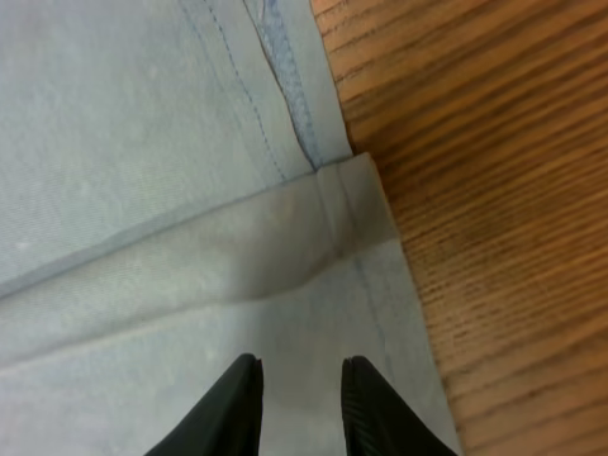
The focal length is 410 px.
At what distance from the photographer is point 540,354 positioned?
0.438ft

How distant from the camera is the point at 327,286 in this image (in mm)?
134

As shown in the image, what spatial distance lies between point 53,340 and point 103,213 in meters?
0.055

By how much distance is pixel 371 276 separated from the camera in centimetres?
13.1

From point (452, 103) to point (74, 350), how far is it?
153 millimetres

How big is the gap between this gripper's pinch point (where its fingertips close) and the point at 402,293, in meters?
0.051

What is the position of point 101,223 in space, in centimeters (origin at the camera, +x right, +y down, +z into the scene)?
(-6.7, -0.1, 13.4)

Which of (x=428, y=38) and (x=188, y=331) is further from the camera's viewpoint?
(x=188, y=331)

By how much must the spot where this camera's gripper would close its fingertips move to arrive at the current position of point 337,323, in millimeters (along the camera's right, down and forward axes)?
(12, -3, 42)

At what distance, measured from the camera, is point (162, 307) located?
0.462 ft

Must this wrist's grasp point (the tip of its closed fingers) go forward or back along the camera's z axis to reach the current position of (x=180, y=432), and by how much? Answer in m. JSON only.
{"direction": "back", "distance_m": 0.036}

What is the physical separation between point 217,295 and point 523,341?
3.98 inches

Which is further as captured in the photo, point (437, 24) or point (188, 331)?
point (188, 331)

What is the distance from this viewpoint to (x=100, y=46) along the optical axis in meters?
0.118

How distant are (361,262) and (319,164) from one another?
0.034 meters

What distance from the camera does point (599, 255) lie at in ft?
0.402

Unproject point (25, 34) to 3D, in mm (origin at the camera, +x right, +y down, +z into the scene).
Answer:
(-82, -57, 119)

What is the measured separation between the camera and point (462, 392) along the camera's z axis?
14.0cm

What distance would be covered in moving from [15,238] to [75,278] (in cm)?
2.4

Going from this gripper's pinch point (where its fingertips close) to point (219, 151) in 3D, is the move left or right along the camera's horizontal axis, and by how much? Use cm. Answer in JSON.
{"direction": "left", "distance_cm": 2.4}

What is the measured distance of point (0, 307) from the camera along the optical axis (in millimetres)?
147

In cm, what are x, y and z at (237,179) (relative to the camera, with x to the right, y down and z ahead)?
(-2.0, -1.5, 12.6)

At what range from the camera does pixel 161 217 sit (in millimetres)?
131

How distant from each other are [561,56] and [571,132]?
21mm
